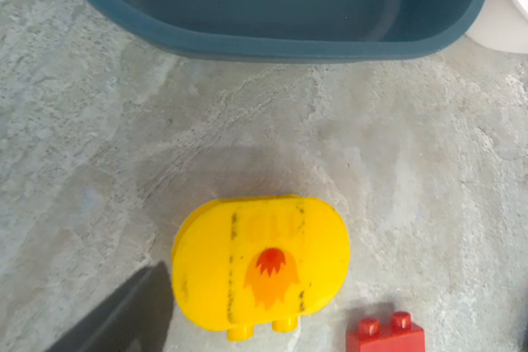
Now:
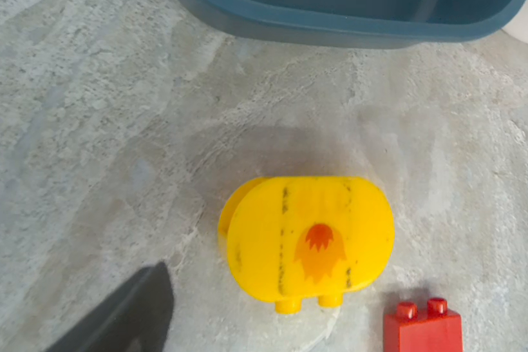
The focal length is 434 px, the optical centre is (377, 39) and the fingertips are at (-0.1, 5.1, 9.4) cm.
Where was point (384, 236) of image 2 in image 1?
[339, 257]
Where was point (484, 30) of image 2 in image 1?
[442, 43]
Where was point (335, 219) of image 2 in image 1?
[287, 242]
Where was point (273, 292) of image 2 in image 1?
[223, 320]
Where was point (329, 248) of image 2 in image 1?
[281, 272]
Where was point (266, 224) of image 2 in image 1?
[214, 251]
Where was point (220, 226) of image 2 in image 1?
[171, 253]
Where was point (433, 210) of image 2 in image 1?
[397, 223]
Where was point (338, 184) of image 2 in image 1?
[290, 207]
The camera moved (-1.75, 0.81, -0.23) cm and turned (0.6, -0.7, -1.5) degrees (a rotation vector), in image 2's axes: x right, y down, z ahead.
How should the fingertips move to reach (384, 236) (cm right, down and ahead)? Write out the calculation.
Match in image 1: (339, 257)
Lens distortion: small
Corrected for the turn = (339, 257) rotated by (-0.6, 0.7, 1.5) degrees = (338, 261)
Parallax in x = 338 - 384 = -46 px
Pixels from centre = 338 - 377 = -39 px
Depth = (focal length · move right - pixels from centre · move ahead) / parallax = (434 · (-1.75) - (-39) · (-0.23)) / (-46) = (-759.5 - 8.97) / (-46) = -768.47 / (-46) = 16.7 cm
Right of the camera ≈ 0.3 cm
Down from the camera ≈ 7.1 cm
Offset = (right, down, depth) - fingertips = (0.3, 7.1, 16.7) - (-0.1, 5.1, 9.4) = (0.4, 2.0, 7.3) cm
Between the fingers? no
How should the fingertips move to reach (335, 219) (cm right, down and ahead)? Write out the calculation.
Match in image 1: (287, 242)
Lens distortion: small
Corrected for the turn = (287, 242) rotated by (-0.6, 0.7, 1.5) degrees = (287, 245)
Parallax in x = 287 - 335 = -48 px
Pixels from centre = 287 - 377 = -90 px
Depth = (focal length · move right - pixels from centre · move ahead) / parallax = (434 · (-1.75) - (-90) · (-0.23)) / (-48) = (-759.5 - 20.7) / (-48) = -780.2 / (-48) = 16.3 cm
Right of the camera ≈ -1.6 cm
Down from the camera ≈ 6.3 cm
Offset = (right, down, depth) - fingertips = (-1.6, 6.3, 16.3) - (-0.1, 5.1, 9.4) = (-1.5, 1.2, 6.9) cm
Between the fingers? no
